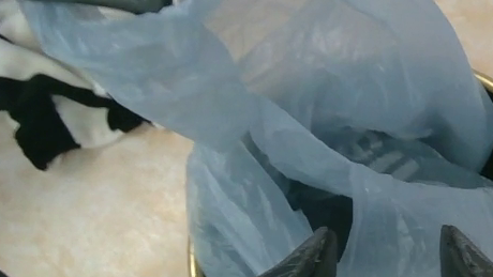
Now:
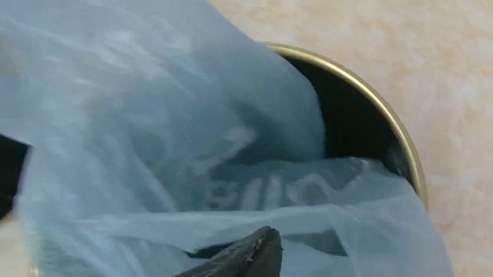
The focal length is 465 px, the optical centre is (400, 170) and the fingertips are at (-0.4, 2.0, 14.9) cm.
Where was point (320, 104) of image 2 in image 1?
out of view
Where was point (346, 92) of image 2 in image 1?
out of view
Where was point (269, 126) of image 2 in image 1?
[446, 132]
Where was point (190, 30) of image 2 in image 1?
[420, 46]
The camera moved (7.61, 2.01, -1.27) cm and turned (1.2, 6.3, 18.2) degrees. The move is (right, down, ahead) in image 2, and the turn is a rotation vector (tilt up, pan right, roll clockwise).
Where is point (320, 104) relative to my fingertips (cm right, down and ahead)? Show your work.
Same point in image 1: out of view, so can't triangulate
Depth by eye ≈ 32.1 cm
Right of the camera = (x - centre x) · depth / focal length = (320 - 400) · 32.1 / 465 = -5.5 cm
Down from the camera = (y - centre y) · depth / focal length = (104 - 170) · 32.1 / 465 = -4.6 cm
Offset = (right, down, depth) - fingertips = (-5.5, -4.6, 32.1) - (-0.4, 2.0, 14.9) = (-5.1, -6.6, 17.2) cm
Between the fingers? no
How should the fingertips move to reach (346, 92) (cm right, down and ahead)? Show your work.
Same point in image 1: out of view, so can't triangulate
Depth by eye ≈ 30.5 cm
Right of the camera = (x - centre x) · depth / focal length = (346 - 400) · 30.5 / 465 = -3.5 cm
Down from the camera = (y - centre y) · depth / focal length = (92 - 170) · 30.5 / 465 = -5.1 cm
Offset = (right, down, depth) - fingertips = (-3.5, -5.1, 30.5) - (-0.4, 2.0, 14.9) = (-3.1, -7.1, 15.6) cm
Between the fingers? no
